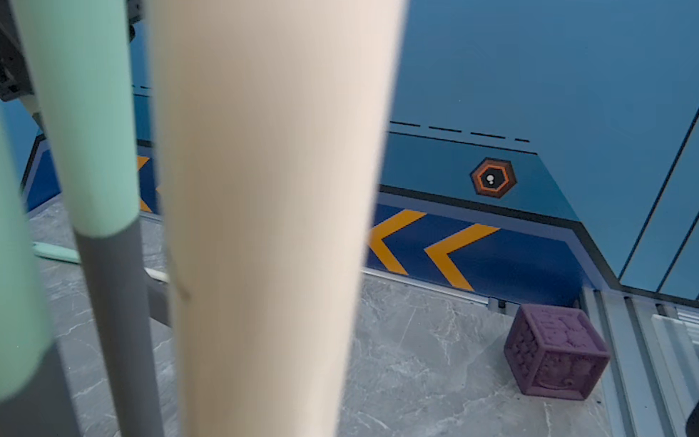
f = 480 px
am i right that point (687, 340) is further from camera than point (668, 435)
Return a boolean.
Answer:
true
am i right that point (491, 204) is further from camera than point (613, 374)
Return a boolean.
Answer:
true
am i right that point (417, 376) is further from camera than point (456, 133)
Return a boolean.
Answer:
false
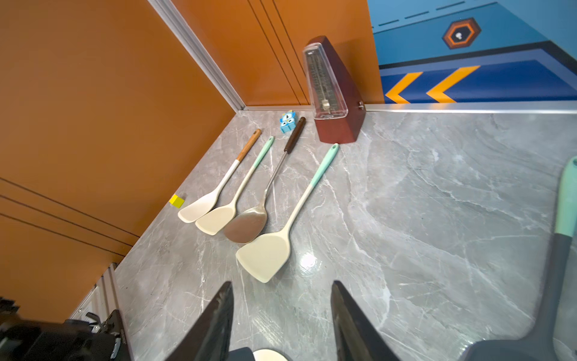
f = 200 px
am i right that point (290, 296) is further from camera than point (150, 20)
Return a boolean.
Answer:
false
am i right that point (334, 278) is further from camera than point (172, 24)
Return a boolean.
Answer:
false
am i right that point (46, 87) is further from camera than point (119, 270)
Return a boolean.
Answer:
false
